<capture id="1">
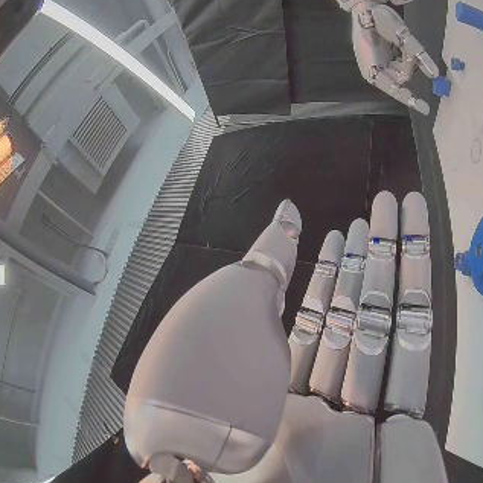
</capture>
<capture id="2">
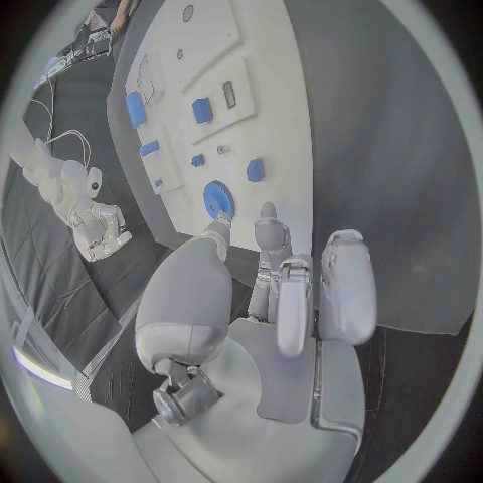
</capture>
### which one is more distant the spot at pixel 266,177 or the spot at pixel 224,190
The spot at pixel 224,190.

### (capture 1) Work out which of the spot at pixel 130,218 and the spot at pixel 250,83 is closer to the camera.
The spot at pixel 250,83.

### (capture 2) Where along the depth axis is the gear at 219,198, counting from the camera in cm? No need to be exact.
~19 cm.

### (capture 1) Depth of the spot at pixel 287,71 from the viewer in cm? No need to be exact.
~102 cm.

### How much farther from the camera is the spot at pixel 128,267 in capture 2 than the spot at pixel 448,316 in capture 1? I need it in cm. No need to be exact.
78 cm.

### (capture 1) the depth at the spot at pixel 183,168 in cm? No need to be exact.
~156 cm.

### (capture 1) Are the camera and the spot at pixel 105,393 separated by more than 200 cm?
No.

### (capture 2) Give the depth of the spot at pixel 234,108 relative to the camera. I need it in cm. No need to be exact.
~12 cm.

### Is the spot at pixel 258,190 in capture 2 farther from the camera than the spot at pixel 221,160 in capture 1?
No.

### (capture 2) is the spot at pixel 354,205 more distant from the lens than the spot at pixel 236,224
No.

